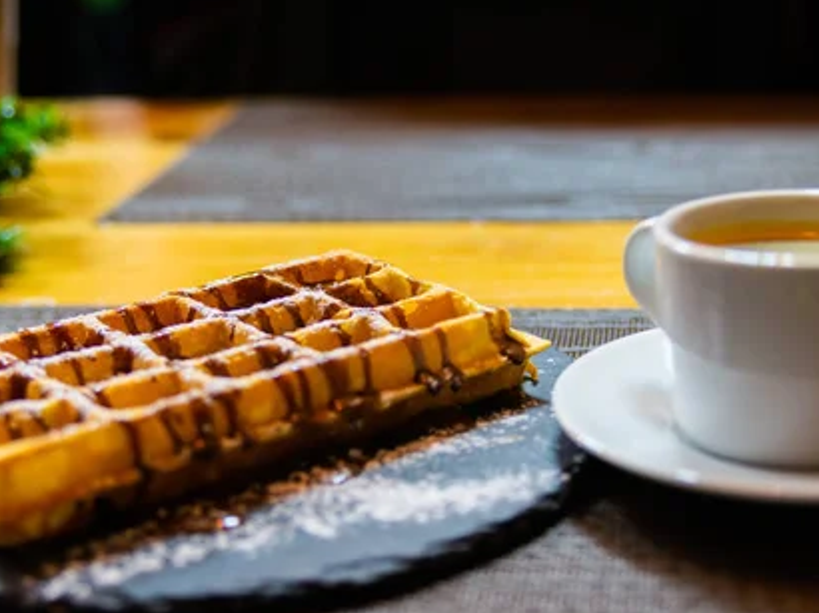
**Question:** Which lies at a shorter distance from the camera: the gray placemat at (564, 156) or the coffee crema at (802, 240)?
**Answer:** coffee crema

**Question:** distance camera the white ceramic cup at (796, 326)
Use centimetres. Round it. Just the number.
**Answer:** 60

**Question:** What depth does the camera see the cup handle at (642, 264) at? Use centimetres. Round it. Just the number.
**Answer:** 66

